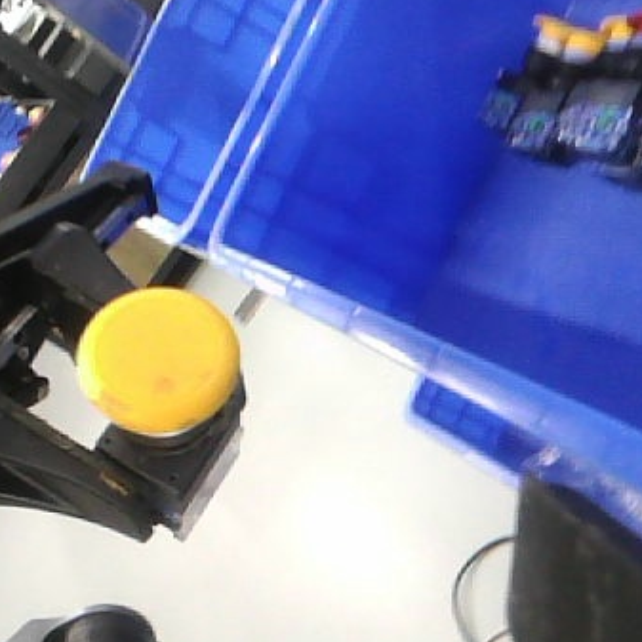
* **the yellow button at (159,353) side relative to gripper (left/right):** Left.
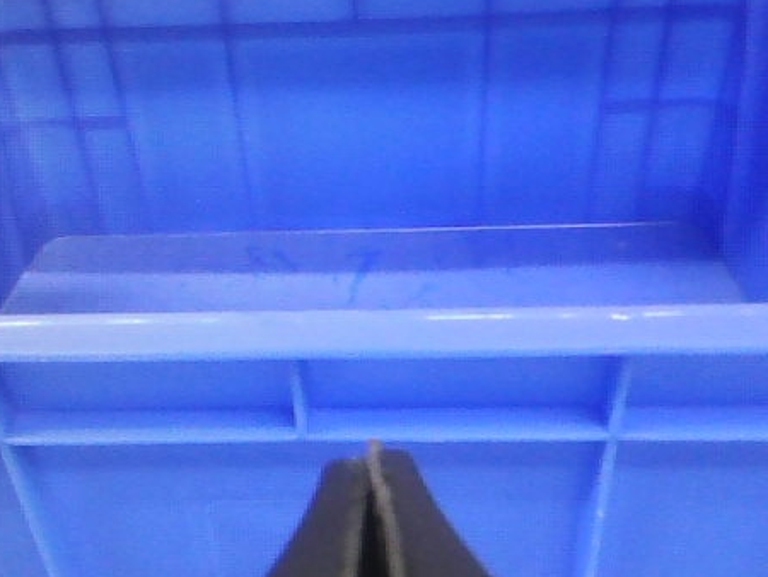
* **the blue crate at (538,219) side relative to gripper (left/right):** Right.
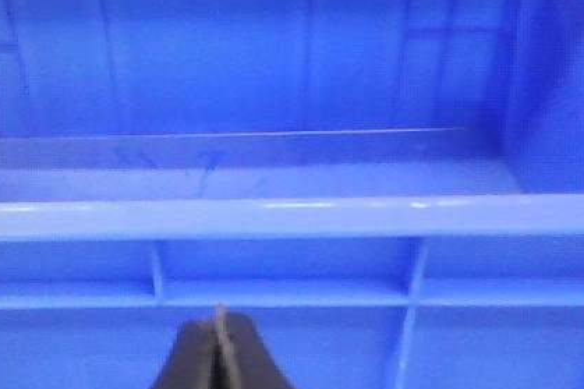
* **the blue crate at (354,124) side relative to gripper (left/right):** Right.
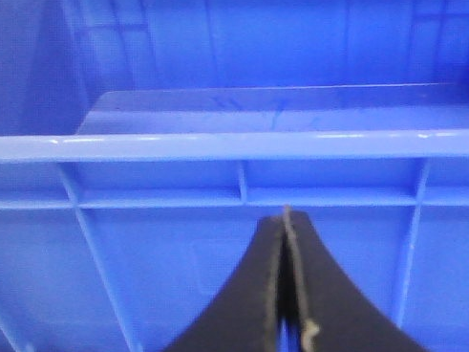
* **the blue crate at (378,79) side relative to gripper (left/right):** Right.
